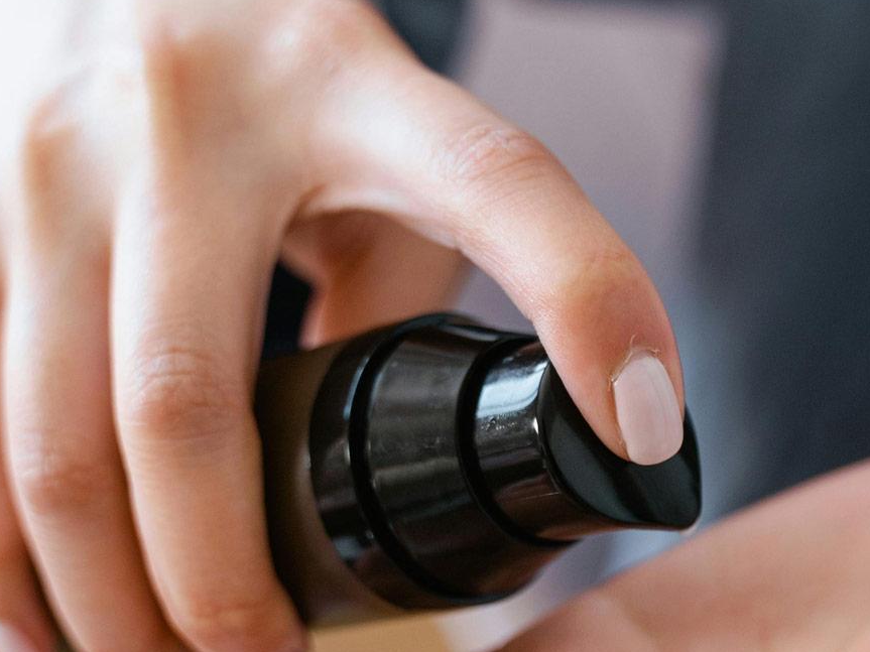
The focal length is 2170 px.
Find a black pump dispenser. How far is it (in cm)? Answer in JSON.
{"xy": [440, 470], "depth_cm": 25.9}
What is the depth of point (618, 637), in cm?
28.7
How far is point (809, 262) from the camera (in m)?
0.38
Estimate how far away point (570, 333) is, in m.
0.24
